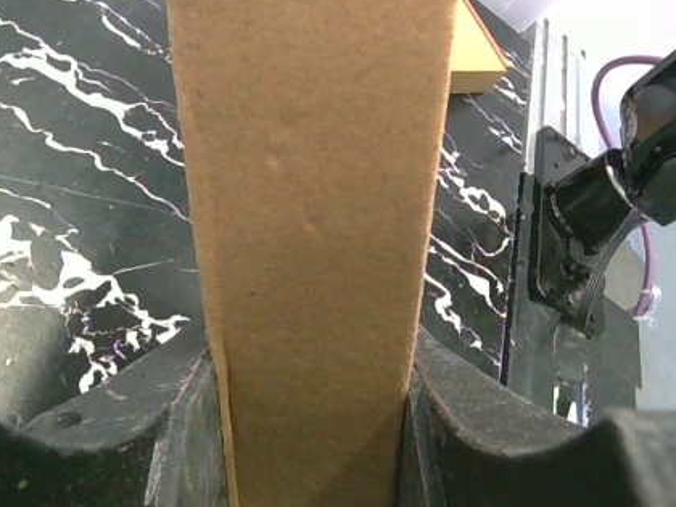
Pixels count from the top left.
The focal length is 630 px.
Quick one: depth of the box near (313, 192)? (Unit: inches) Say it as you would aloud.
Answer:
three inches
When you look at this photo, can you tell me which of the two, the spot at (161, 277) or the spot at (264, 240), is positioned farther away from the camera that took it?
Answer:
the spot at (161, 277)
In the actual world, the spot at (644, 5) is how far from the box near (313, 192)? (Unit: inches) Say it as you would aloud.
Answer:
twenty-eight inches
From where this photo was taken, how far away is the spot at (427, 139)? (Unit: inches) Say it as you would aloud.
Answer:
three inches
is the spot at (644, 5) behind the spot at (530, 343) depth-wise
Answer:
yes
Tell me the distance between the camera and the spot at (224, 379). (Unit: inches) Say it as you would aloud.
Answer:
four inches
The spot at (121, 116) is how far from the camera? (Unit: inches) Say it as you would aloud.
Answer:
thirteen inches
